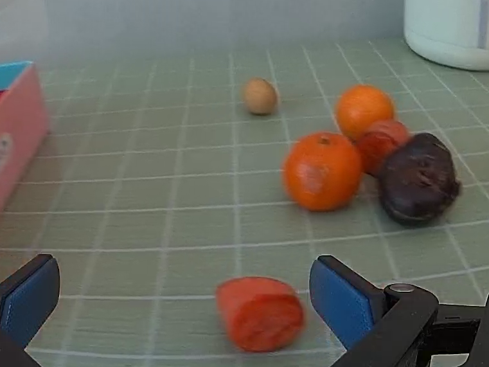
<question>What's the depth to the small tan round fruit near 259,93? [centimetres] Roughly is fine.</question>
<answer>I'd estimate 34 centimetres.</answer>
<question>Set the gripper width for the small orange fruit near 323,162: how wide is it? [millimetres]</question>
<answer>That'd be about 42 millimetres.</answer>
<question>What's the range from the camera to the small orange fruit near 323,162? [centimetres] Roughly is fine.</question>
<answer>Its depth is about 23 centimetres.</answer>
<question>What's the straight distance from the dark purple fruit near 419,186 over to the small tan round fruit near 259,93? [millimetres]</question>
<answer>About 152 millimetres.</answer>
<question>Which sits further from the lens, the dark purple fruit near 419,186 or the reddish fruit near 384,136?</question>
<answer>The reddish fruit, by depth.</answer>
